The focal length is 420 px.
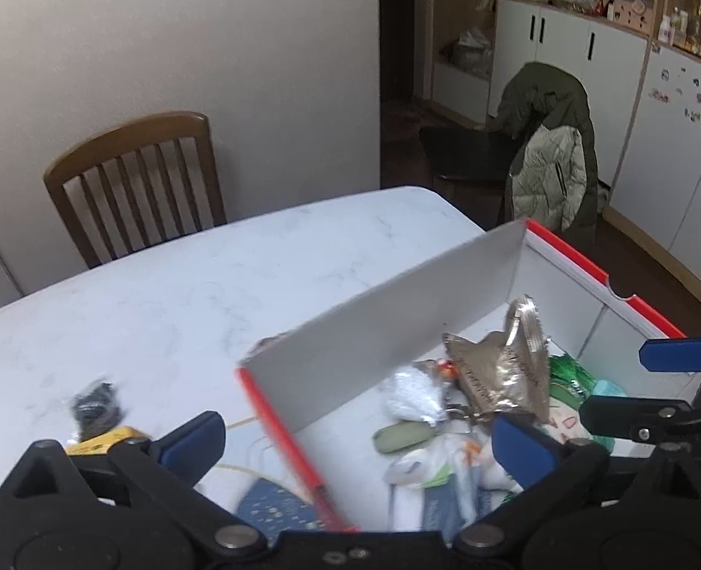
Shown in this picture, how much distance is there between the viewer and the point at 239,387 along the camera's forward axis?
35.7 cm

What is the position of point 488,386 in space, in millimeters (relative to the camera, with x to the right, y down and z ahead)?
(101, 73, 287)

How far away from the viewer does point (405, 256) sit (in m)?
0.479

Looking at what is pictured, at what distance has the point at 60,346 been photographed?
1.306 feet

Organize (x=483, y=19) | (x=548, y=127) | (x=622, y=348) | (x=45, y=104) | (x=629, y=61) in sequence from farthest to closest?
(x=483, y=19) > (x=629, y=61) > (x=548, y=127) > (x=45, y=104) > (x=622, y=348)

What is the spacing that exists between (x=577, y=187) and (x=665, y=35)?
0.981 metres

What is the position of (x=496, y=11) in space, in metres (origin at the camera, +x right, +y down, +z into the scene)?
(0.837, -1.642, 1.971)

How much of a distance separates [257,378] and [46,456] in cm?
18.4

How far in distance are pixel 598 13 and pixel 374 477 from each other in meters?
2.323

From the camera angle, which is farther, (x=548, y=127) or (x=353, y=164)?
(x=353, y=164)

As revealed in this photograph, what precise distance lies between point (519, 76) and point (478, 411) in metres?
1.471

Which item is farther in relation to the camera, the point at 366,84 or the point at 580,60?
the point at 580,60

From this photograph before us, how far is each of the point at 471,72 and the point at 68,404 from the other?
8.984 ft

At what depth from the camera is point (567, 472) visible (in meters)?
0.074

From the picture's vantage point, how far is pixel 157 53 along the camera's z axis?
2.833 feet

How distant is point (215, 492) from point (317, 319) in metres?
0.163

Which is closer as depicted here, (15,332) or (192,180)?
(15,332)

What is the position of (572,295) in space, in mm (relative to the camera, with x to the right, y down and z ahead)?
(196, 6, 333)

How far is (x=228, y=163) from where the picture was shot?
1155mm

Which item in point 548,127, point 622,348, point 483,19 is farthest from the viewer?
point 483,19

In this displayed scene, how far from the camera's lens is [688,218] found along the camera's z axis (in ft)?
4.406

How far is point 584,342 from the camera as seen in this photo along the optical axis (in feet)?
1.111

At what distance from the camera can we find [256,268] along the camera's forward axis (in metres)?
0.474
